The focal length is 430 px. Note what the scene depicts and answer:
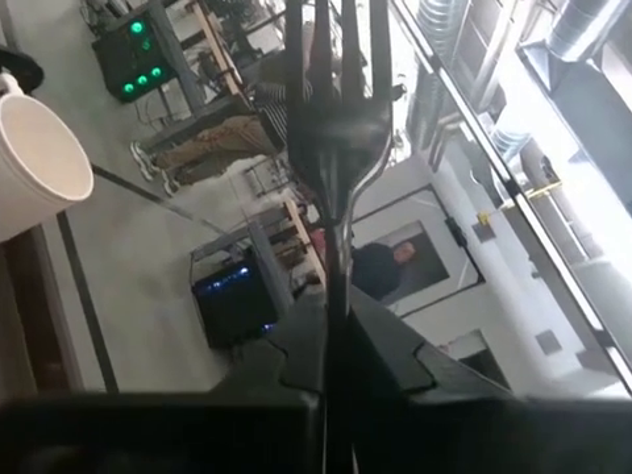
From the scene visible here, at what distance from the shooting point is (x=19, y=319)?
1.038 ft

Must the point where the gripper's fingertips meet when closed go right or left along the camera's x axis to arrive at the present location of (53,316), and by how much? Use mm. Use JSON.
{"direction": "left", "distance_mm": 216}

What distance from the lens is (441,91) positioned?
4480 millimetres

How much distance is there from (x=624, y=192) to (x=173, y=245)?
2.88 metres

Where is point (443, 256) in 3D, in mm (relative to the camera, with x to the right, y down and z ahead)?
(1224, 185, 4243)

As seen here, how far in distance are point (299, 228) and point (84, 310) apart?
1.79 meters

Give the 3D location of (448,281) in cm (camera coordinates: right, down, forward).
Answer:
(125.1, 42.0, 416.4)

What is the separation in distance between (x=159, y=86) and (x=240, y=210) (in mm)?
1310

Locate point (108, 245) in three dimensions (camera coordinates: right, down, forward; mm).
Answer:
(-1089, 45, 2168)

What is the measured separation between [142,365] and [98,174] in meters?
1.12

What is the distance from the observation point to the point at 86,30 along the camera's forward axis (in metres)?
3.09

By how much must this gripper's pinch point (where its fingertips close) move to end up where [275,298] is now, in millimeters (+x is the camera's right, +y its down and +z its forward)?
(-277, 390, 2740)

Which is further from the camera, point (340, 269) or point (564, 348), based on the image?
point (564, 348)

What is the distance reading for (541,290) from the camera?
4020mm

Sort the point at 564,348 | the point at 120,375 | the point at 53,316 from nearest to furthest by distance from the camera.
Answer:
the point at 53,316, the point at 120,375, the point at 564,348

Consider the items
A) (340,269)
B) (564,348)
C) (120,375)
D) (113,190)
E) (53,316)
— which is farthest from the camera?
(564,348)

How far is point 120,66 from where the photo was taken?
299.0 cm

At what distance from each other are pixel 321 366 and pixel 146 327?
236.9 centimetres

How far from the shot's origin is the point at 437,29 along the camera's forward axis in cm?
406.6

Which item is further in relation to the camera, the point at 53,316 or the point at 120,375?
the point at 120,375

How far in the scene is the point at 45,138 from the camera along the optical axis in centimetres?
30.8

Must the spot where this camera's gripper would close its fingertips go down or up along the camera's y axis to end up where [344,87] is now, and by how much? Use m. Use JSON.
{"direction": "up", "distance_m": 0.053}

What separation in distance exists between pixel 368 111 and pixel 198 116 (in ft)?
10.96

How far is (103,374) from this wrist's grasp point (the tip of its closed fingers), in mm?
1937

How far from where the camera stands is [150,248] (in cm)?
262.2

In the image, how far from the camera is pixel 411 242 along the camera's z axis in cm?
431.8

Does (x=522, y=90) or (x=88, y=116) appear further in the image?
(x=522, y=90)
